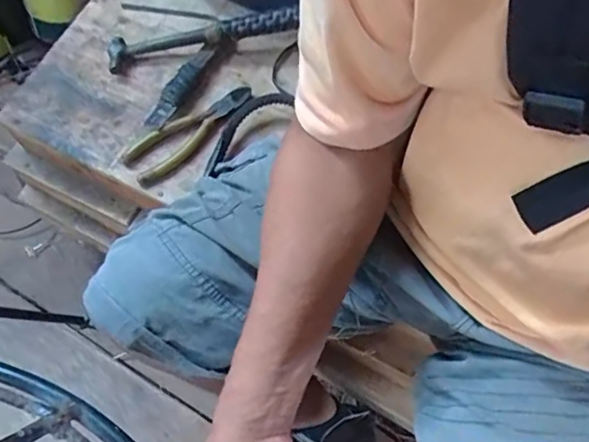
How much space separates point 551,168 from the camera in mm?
306

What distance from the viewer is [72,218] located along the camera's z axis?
725mm

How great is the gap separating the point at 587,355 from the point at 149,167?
0.455 m

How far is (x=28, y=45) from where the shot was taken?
1163mm

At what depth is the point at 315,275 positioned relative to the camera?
36.1 centimetres

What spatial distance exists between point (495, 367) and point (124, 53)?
21.30 inches

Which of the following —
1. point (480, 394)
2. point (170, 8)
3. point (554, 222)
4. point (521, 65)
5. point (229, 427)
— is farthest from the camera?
point (170, 8)

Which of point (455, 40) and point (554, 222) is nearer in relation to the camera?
point (455, 40)

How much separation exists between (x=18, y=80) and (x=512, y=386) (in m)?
1.152

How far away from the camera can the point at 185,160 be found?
60.8 cm

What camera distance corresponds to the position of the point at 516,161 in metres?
0.313

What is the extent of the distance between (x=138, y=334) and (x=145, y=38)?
407 mm

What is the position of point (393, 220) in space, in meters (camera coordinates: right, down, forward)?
(0.074, 0.000, 0.411)

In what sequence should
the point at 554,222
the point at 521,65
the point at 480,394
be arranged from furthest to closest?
the point at 480,394, the point at 554,222, the point at 521,65

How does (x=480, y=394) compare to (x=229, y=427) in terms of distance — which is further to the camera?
(x=480, y=394)

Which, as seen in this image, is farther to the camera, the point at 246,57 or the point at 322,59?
the point at 246,57

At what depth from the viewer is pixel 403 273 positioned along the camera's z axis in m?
0.415

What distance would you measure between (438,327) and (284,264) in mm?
161

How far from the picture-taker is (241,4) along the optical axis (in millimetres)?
649

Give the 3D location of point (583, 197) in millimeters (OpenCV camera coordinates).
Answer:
(154, -12, 302)

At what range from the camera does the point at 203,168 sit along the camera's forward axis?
607mm

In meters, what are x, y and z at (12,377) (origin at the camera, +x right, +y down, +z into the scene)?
(-0.184, 0.102, 0.323)

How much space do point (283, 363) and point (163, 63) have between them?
0.445 meters
